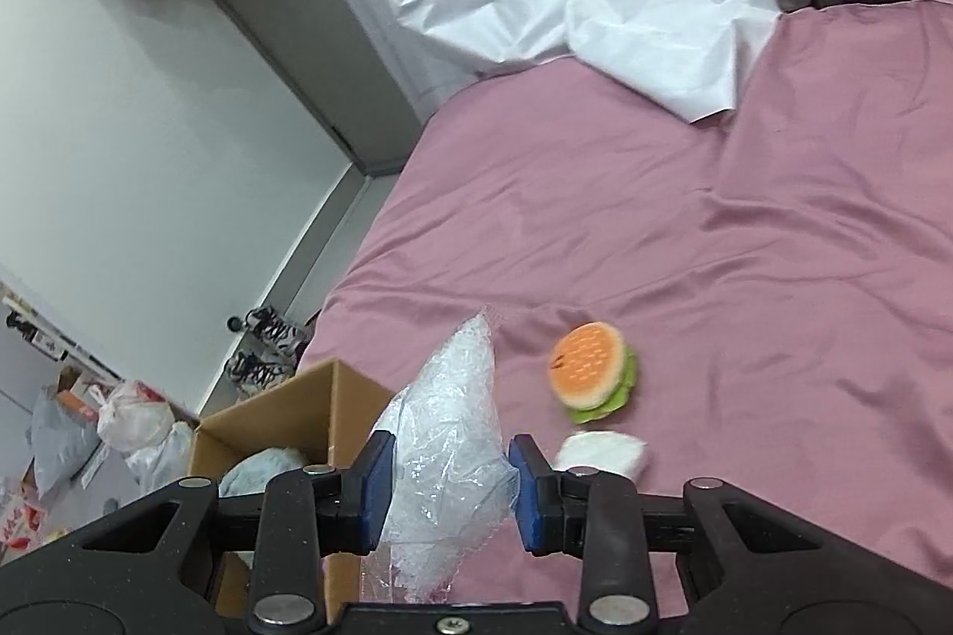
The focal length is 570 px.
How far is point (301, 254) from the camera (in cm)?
159.8
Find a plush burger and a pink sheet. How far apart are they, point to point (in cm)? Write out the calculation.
Plush burger: pixel (593, 372), depth ≈ 31.4 cm
Pink sheet: pixel (820, 263), depth ≈ 29.2 cm
Gap across the image ≈ 15.5 cm
Depth gap = 31.4 - 29.2 = 2.2 cm
Total distance = √(gap across the image² + depth gap²) = √(15.5² + 2.2²) = 15.7 cm
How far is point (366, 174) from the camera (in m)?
1.77
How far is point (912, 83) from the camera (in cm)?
30.6
